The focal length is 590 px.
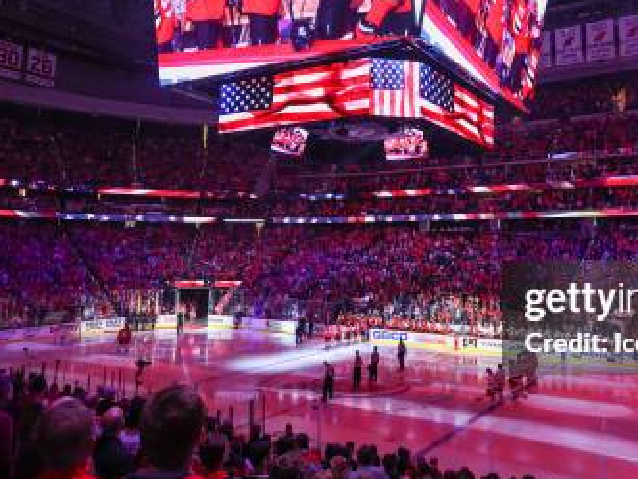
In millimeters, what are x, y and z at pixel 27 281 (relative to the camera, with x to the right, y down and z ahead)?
(-15779, 2163, 35078)

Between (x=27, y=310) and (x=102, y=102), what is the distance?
17190 millimetres

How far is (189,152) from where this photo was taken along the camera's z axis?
4755 cm

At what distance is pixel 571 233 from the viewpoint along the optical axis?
32.2 metres

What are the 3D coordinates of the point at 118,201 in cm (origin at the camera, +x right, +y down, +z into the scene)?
(-1458, -301, 4562)

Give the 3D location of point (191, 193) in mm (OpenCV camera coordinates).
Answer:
(-9023, -3465, 43873)

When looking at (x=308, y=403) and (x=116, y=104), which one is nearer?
(x=308, y=403)

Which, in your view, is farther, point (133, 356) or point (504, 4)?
point (133, 356)

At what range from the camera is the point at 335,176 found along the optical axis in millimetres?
43395

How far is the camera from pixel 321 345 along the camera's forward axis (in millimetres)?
29775

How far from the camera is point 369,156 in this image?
17.6m

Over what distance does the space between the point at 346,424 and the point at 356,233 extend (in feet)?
83.4

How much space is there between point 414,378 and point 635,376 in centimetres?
832

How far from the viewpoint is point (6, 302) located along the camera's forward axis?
30.1 metres

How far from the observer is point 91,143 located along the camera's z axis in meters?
44.5

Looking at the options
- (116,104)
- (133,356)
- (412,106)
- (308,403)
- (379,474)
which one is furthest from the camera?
(116,104)

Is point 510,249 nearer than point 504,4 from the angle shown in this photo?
No

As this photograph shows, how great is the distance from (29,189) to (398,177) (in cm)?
2458

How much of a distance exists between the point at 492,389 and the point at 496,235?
56.0 feet

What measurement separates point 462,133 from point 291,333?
22.3m

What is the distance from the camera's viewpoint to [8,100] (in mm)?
39721

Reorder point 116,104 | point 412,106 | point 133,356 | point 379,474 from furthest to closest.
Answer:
point 116,104
point 133,356
point 412,106
point 379,474

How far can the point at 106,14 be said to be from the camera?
32.1 meters
